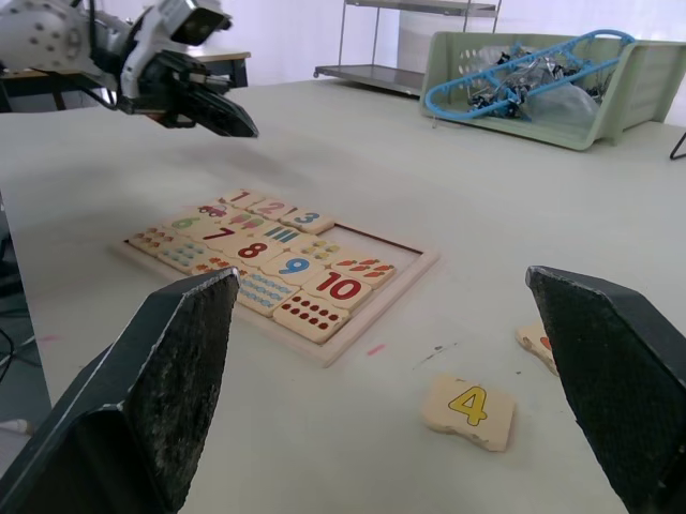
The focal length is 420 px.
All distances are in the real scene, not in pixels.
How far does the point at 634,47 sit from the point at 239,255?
45.5 centimetres

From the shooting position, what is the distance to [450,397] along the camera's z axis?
18.1cm

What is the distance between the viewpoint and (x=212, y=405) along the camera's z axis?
0.084 metres

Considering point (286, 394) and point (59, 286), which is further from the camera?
point (59, 286)

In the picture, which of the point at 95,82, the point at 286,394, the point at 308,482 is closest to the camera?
the point at 308,482

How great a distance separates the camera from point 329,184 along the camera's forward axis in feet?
1.293

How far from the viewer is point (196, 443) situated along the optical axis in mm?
76

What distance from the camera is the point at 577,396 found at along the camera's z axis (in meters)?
0.083

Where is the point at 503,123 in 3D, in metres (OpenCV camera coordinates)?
(0.206, -0.169, 0.538)

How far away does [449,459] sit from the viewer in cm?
15.8

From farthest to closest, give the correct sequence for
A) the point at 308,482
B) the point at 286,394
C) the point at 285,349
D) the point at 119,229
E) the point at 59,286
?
the point at 119,229 → the point at 59,286 → the point at 285,349 → the point at 286,394 → the point at 308,482

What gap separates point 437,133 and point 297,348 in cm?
42.1

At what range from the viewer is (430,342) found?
8.44 inches

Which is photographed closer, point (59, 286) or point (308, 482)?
point (308, 482)

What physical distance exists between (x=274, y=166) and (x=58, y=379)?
29.5 cm

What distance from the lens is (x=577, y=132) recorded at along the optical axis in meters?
0.516

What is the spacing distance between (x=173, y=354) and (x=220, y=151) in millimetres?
451

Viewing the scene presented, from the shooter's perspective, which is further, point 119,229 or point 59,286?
point 119,229

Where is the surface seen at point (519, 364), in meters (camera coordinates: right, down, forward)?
(0.085, 0.053, 0.200)

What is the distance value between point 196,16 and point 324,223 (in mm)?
198

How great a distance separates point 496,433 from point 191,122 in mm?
359

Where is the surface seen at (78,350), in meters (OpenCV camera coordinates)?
(-0.135, 0.049, 0.209)

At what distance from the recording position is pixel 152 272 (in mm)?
268
